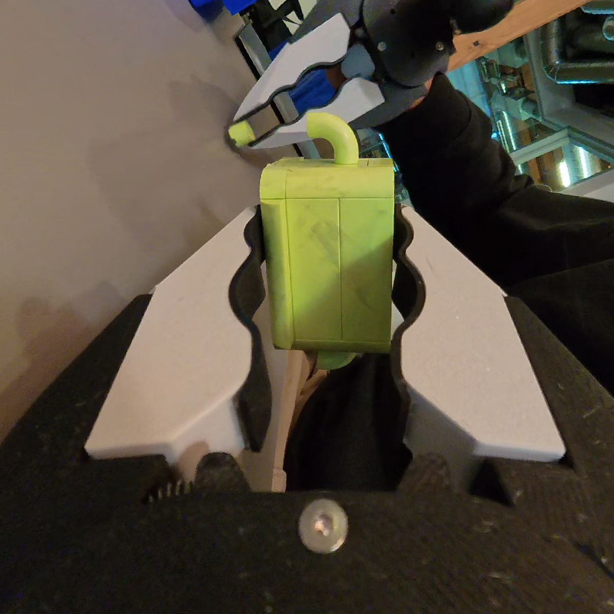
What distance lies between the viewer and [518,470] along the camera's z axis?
0.062m

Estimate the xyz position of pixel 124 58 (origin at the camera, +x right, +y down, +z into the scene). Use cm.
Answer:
(-9.2, -12.7, 19.6)

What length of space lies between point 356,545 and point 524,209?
1.458 ft

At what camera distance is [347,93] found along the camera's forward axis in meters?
0.268

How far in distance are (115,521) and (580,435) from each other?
67 mm

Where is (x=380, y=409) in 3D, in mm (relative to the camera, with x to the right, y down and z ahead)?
(48, 62, 270)

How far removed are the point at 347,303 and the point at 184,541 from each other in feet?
0.276

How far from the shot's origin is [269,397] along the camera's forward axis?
0.090 m

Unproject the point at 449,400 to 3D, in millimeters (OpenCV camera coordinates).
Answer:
(24, 15, 71)

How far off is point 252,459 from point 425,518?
138 mm

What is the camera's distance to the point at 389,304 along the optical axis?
12.8 centimetres

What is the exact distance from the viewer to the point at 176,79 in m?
0.245

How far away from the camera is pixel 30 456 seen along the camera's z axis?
6.8 cm

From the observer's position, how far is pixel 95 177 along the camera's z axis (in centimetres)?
14.9

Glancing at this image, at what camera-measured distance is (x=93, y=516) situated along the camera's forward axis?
0.200 feet

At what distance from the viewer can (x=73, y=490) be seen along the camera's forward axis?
0.064 meters

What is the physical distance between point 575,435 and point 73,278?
132mm
